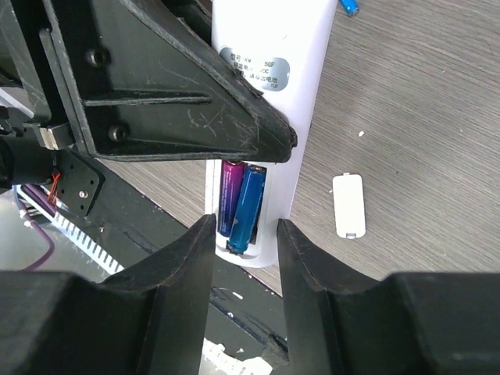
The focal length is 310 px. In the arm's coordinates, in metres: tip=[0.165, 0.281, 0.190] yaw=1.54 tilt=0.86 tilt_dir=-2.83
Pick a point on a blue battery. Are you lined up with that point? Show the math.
Blue battery: pixel (254, 179)
Where the gripper would land if it went straight down: (245, 224)
Gap right in the picture ≈ 0.009 m
Gap up in the picture ≈ 0.023 m
Picture right, in the arm's axes = (cos(yaw), sin(yaw)) = (cos(1.54), sin(1.54)) = (0.031, 1.000)
Picture up, in the arm's axes = (-sin(yaw), cos(yaw)) = (-1.000, 0.031)
Move = gap right × picture right + gap up × picture up = 0.009 × (0.031, 1.000) + 0.023 × (-1.000, 0.031) = (-0.023, 0.010) m
New position = tip + move = (0.165, 0.281) + (-0.023, 0.010) = (0.142, 0.291) m
Length of the move = √((-0.023)² + 0.010²) = 0.025 m
Lined up (within 0.02 m)? 0.025 ≥ 0.02, so no
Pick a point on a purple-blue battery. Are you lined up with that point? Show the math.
Purple-blue battery: pixel (233, 171)
Where the gripper would land if it went straight down: (245, 224)
Gap right in the picture ≈ -0.001 m
Gap up in the picture ≈ 0.026 m
Picture right, in the arm's axes = (cos(yaw), sin(yaw)) = (cos(1.54), sin(1.54)) = (0.031, 1.000)
Picture up, in the arm's axes = (-sin(yaw), cos(yaw)) = (-1.000, 0.031)
Move = gap right × picture right + gap up × picture up = -0.001 × (0.031, 1.000) + 0.026 × (-1.000, 0.031) = (-0.026, 0.000) m
New position = tip + move = (0.165, 0.281) + (-0.026, 0.000) = (0.139, 0.281) m
Length of the move = √((-0.026)² + 0.000²) = 0.026 m
Lined up (within 0.02 m)? 0.026 ≥ 0.02, so no
